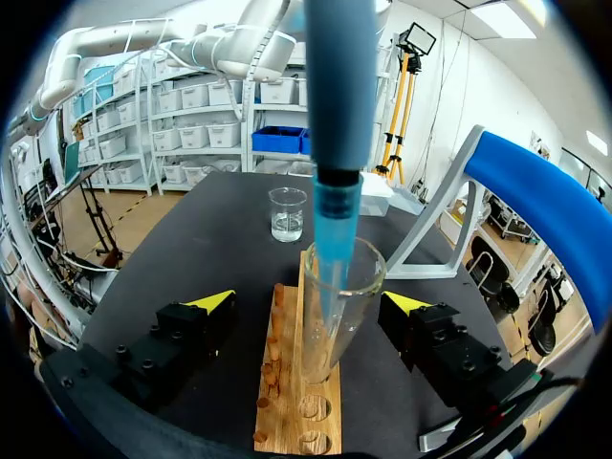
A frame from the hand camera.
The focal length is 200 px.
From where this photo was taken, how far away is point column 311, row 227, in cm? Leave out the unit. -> 42.0
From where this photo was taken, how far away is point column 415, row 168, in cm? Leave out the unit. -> 223.8
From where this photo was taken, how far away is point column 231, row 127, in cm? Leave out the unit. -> 158.1
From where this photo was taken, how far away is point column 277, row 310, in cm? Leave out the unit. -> 18.6
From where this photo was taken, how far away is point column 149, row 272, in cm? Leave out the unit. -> 25.8
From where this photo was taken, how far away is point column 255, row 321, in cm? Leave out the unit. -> 23.2
